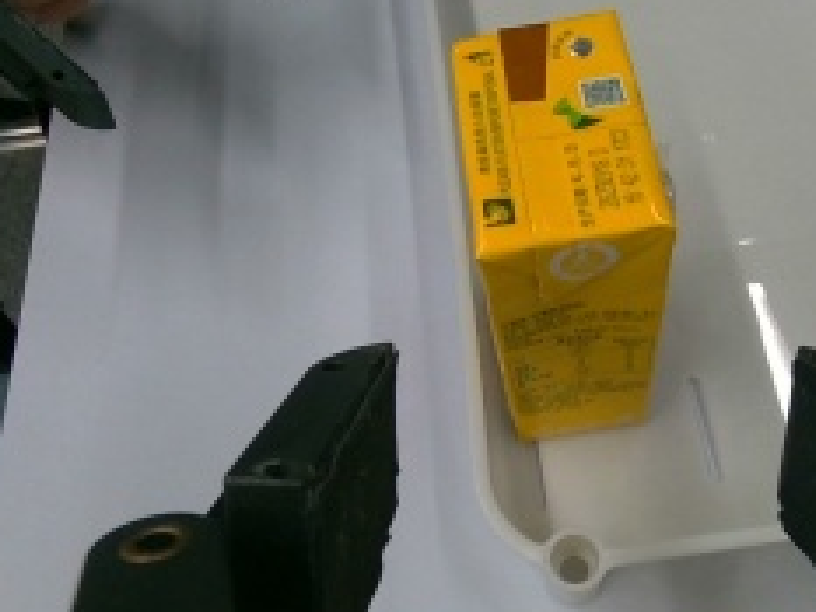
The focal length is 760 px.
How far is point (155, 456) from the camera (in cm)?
25.6
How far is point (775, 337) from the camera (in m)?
0.259
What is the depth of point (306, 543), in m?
0.068
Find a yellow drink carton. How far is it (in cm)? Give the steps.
Position in the image: (565, 194)
Endpoints: (476, 242), (669, 208)
Size in the image = sqrt((669 - 476)^2 + (242 - 208)^2) = 196 px
True size: about 3.9 cm
Distance = focal length * true size / size in the image = 760 * 3.9 / 196 = 15.1 cm
